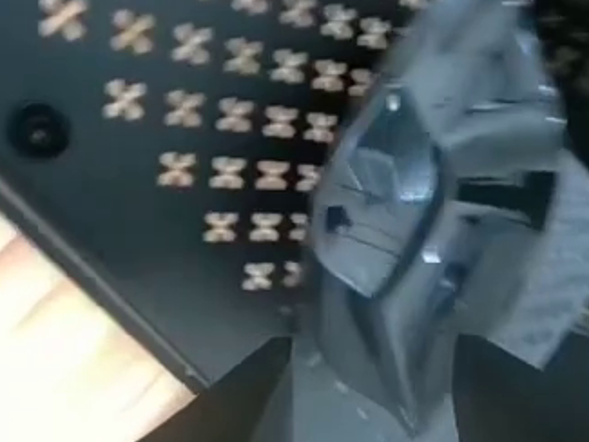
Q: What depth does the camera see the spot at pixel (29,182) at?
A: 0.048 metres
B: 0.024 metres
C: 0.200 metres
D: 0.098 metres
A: D
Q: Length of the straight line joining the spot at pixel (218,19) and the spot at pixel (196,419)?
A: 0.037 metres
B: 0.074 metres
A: B
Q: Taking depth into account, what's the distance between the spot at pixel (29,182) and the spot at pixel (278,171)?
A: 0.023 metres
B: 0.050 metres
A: B
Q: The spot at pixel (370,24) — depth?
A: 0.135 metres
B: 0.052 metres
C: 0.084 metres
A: A
